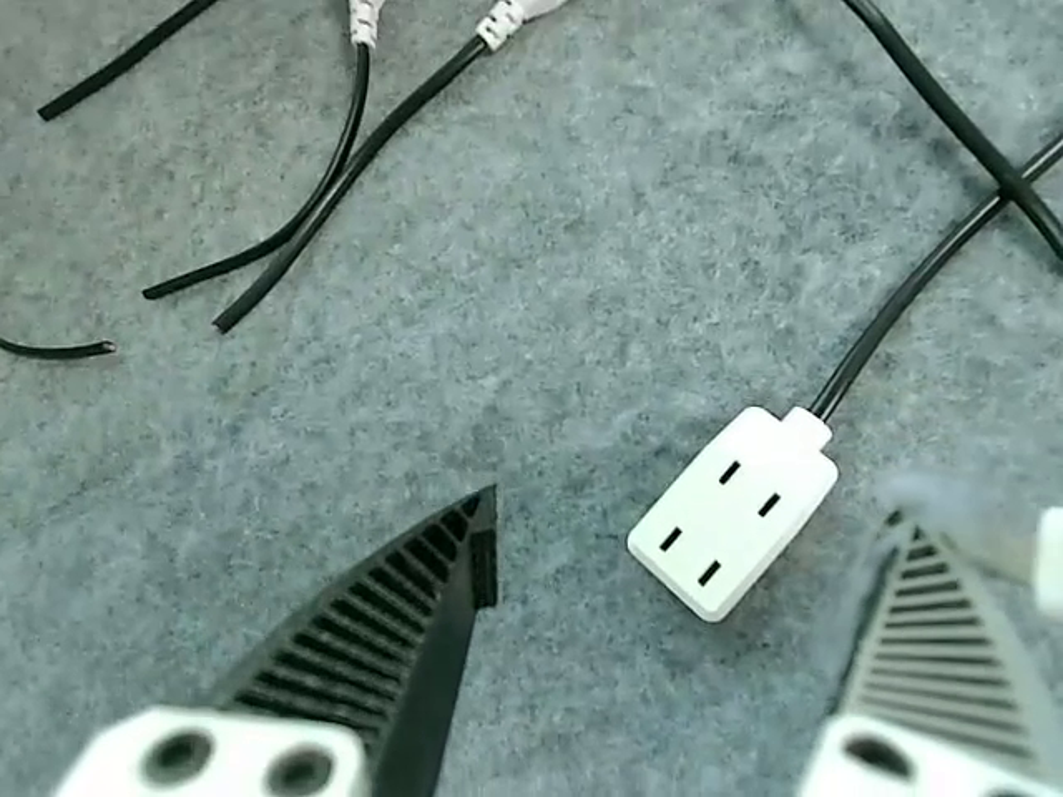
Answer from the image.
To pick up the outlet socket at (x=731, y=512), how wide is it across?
roughly 2.9 centimetres
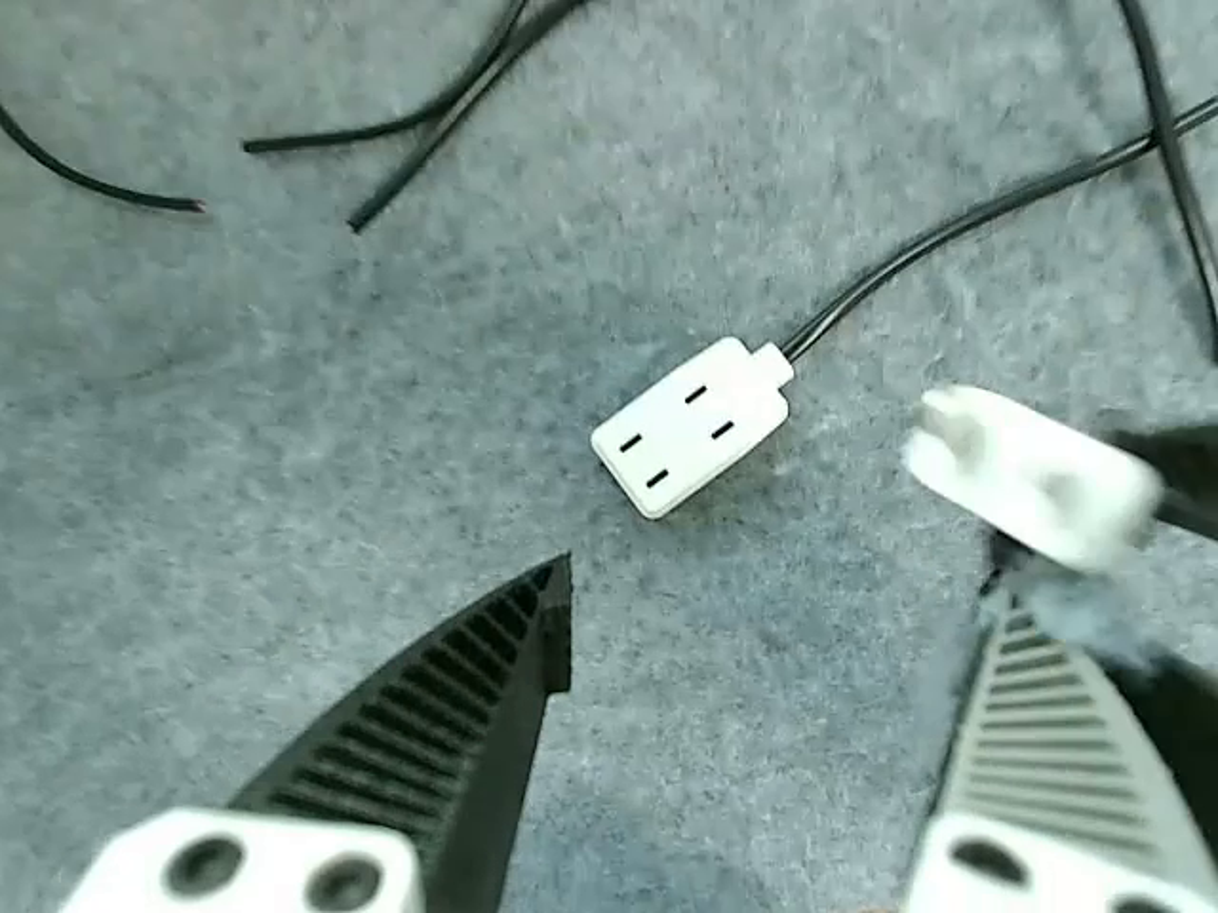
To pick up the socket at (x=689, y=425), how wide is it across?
roughly 2.9 centimetres
